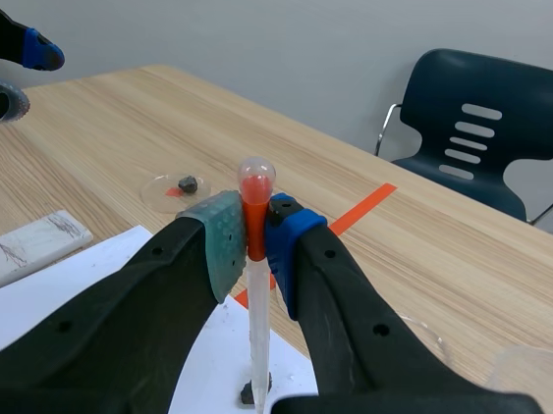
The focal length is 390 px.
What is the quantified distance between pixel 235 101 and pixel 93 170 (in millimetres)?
343

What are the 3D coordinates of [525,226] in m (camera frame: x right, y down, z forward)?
(0.356, 0.028, 0.533)

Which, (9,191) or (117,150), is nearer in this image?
(9,191)

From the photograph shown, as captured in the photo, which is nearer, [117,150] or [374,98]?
[117,150]

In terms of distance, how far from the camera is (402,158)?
1.25 meters

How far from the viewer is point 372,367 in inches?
2.27

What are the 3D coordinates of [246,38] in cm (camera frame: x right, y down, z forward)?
(-8.9, -49.5, 112.1)

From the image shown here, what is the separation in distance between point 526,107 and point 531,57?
18.7 cm

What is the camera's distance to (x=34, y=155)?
570mm

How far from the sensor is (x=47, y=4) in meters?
1.03

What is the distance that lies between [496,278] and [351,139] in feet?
3.06

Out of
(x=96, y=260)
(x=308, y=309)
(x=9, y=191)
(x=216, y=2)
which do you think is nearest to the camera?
(x=308, y=309)

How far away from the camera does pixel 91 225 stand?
18.17 inches

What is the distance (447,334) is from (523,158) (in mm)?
928

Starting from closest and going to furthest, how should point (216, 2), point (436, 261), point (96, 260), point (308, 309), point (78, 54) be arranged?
1. point (308, 309)
2. point (96, 260)
3. point (436, 261)
4. point (216, 2)
5. point (78, 54)

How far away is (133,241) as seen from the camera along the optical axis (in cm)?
44.4

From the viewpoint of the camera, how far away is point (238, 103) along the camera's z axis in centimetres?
79.4

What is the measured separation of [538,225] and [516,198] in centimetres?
54.7

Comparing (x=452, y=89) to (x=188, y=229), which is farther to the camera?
(x=452, y=89)

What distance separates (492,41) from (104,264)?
1150 mm

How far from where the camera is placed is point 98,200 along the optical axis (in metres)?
0.50

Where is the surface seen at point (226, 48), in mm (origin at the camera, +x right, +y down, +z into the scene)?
(-148, -471, 1136)

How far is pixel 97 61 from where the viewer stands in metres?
1.14
